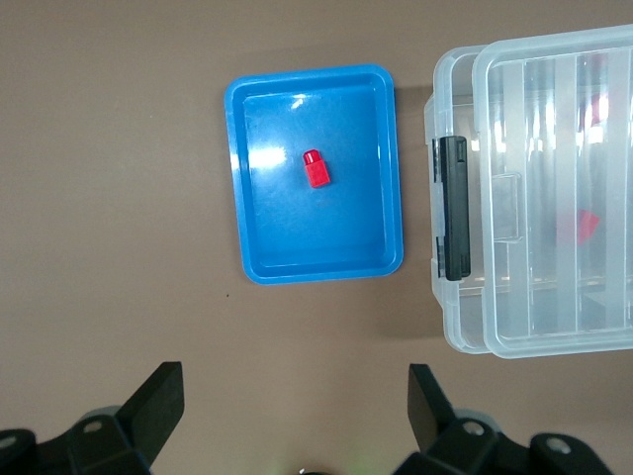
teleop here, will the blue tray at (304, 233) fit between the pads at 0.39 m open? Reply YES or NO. YES
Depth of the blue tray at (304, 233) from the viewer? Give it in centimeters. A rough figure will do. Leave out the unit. 65
